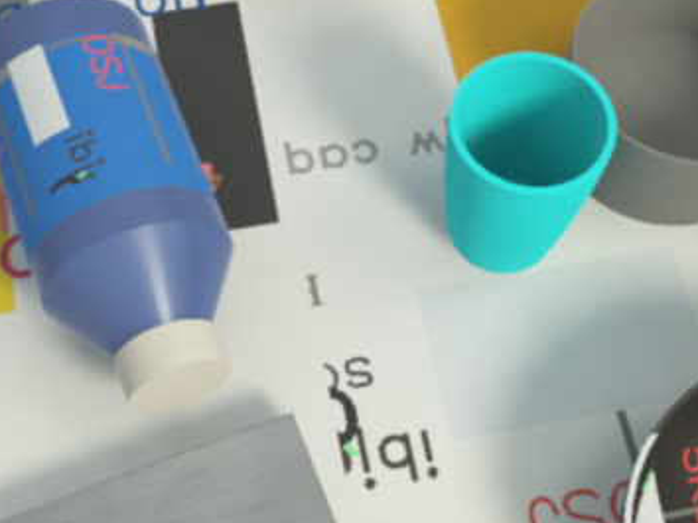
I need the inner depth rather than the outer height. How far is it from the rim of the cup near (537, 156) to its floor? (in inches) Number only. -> 2.2
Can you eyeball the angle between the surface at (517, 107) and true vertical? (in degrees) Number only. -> 4
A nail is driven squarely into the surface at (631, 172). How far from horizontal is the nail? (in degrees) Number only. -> 0
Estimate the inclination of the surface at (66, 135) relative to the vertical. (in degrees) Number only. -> 78
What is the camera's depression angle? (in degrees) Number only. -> 64
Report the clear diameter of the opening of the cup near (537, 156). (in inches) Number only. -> 1.6
